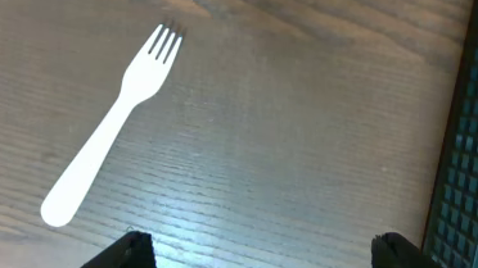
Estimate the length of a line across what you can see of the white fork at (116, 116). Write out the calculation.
Actual size ≈ 16.4 cm
Edges: (46, 222), (174, 31)
Apparent size = √((174 - 46)² + (222 - 31)²) = 230 px
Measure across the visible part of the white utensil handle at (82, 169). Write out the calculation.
Actual size ≈ 10.3 cm
Edges: (49, 223), (125, 101)
Apparent size = √((125 - 49)² + (223 - 101)²) = 144 px
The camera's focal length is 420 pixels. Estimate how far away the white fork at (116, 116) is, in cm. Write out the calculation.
Distance = focal length × actual size / apparent size = 420 × 16.4 / 230 = 29.9 cm
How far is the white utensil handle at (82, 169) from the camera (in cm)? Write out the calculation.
Distance = focal length × actual size / apparent size = 420 × 10.3 / 144 = 30.0 cm
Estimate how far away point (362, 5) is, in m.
0.305
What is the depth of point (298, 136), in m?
0.305
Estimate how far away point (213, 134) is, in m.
0.302
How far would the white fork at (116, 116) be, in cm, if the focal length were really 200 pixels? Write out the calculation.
Distance = focal length × actual size / apparent size = 200 × 16.4 / 230 = 14.3 cm
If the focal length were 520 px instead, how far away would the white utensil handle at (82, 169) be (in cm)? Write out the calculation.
Distance = focal length × actual size / apparent size = 520 × 10.3 / 144 = 37.2 cm
